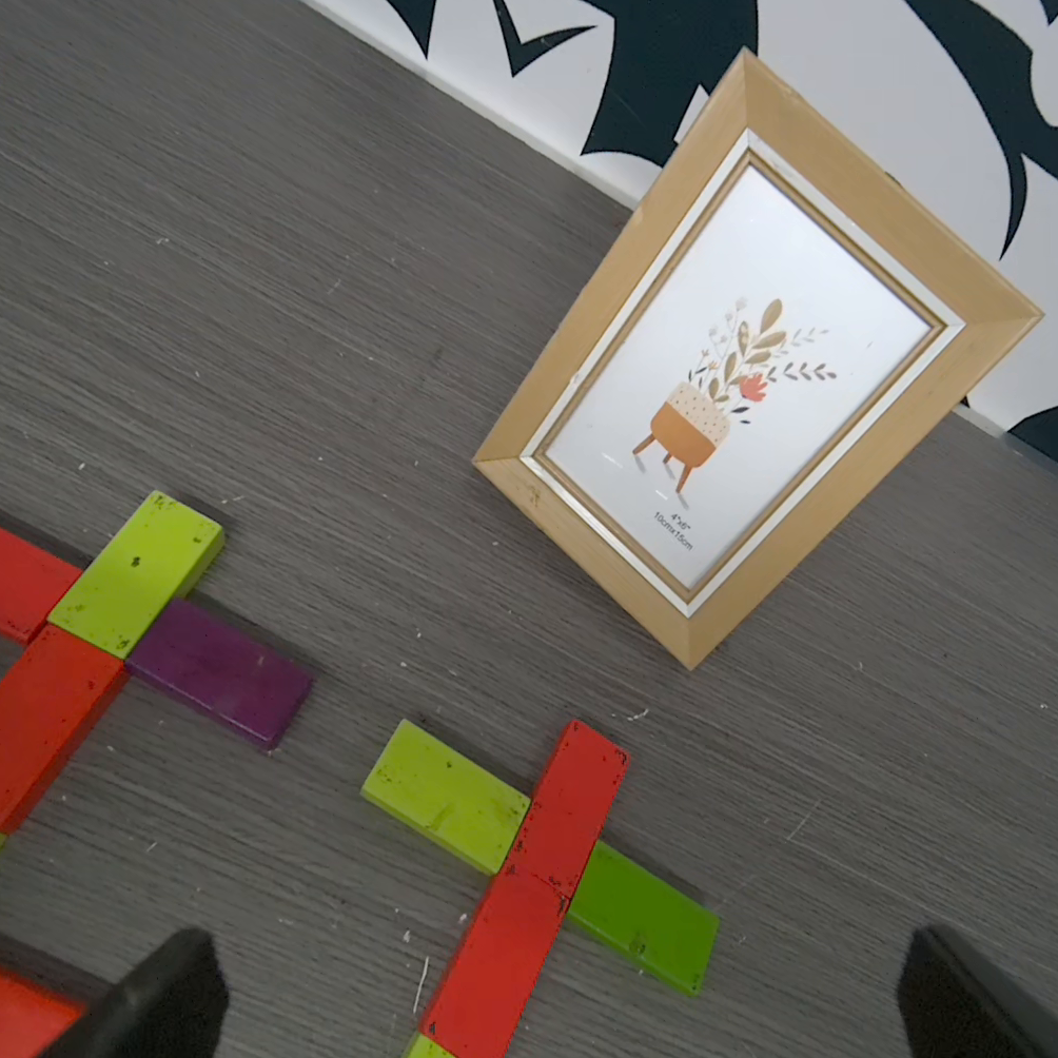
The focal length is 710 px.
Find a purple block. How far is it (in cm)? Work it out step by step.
Location: (229, 677)
Edge pixels: (148, 630), (294, 714)
Size in pixels = sqrt((294 - 148)^2 + (714 - 630)^2) = 168 px
Physical size ≈ 6.0 cm
Distance from the camera = focal length * physical size / size in pixels = 710 * 6.0 / 168 = 25.4 cm
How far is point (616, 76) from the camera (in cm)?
45.2
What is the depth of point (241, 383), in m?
0.334
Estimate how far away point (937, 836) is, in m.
0.353
